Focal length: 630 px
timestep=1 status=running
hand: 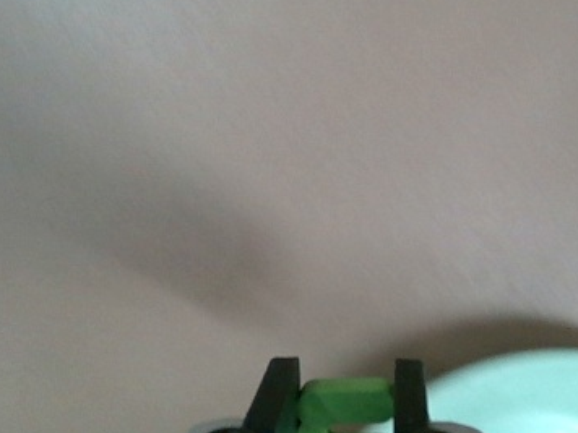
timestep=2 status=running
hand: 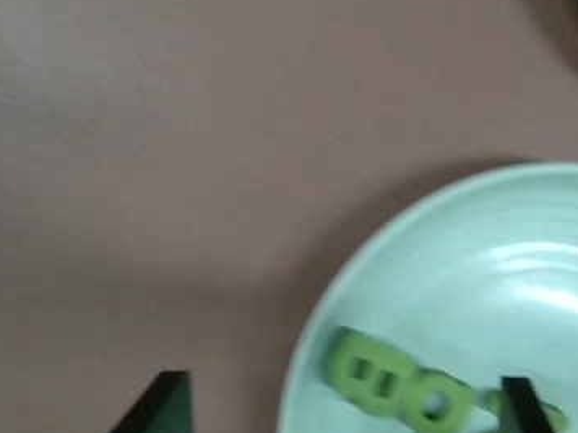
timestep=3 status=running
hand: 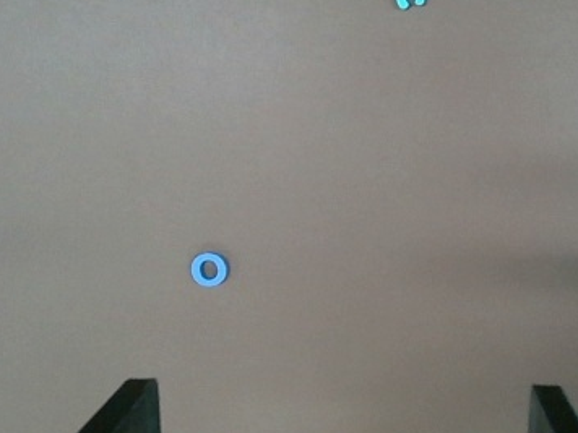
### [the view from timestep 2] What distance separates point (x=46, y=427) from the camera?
Around 0.247 m.

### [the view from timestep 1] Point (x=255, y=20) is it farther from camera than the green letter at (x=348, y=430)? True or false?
True

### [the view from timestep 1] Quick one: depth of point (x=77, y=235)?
It's about 0.237 m away.

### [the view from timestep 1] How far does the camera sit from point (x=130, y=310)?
Point (x=130, y=310) sits about 0.240 m away.

